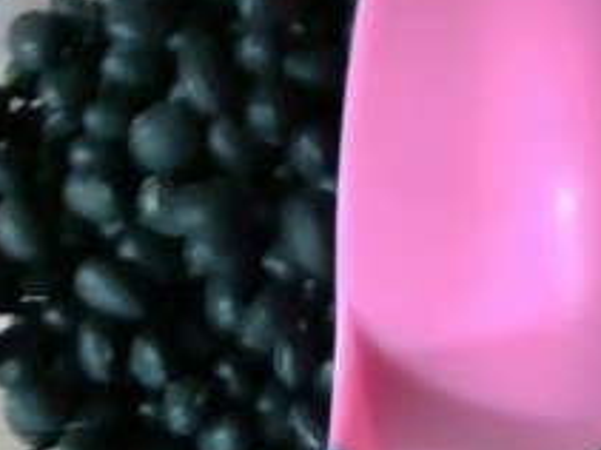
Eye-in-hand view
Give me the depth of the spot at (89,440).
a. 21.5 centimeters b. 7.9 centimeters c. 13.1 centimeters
c

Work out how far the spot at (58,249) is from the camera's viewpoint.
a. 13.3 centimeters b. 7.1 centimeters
a

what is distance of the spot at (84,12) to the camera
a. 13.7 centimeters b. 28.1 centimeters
a

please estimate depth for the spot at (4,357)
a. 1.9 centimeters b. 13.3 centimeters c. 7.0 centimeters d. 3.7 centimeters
b

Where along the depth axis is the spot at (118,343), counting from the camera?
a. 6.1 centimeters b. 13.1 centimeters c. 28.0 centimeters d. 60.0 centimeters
b

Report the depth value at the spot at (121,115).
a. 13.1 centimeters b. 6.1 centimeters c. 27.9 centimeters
a

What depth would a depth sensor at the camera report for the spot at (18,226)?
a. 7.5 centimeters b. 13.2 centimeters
b

